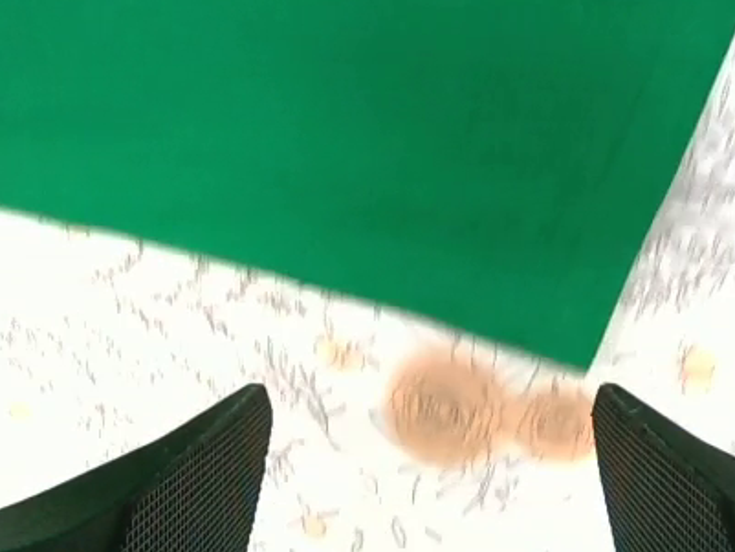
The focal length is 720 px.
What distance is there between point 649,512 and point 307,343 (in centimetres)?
17.2

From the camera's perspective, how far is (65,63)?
25.7 cm

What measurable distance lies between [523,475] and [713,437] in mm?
68

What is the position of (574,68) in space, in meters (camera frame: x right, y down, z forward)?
(0.062, -0.061, 0.211)

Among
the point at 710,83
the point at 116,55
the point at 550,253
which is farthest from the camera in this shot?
the point at 116,55

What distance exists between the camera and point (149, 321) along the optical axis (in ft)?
0.919

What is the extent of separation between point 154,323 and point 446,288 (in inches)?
4.47

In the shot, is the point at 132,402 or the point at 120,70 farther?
the point at 132,402

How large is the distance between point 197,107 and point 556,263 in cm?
13.0

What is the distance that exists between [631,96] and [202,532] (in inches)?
6.75

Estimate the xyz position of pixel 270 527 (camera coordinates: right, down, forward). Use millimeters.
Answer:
(-39, 102, 293)

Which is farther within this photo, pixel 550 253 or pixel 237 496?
pixel 550 253

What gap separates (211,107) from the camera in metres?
0.247

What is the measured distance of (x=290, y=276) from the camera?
0.258 m

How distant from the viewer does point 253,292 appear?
265mm

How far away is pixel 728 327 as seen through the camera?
0.731ft

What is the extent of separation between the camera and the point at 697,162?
21.2 centimetres

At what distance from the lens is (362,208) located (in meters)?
0.244

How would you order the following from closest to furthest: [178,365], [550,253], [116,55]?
[550,253] → [116,55] → [178,365]

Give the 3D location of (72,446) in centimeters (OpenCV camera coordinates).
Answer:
(-12.2, 7.1, 30.8)

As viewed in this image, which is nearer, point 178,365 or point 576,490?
point 576,490

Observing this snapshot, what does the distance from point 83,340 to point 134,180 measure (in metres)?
0.071

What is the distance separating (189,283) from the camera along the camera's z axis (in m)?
0.271
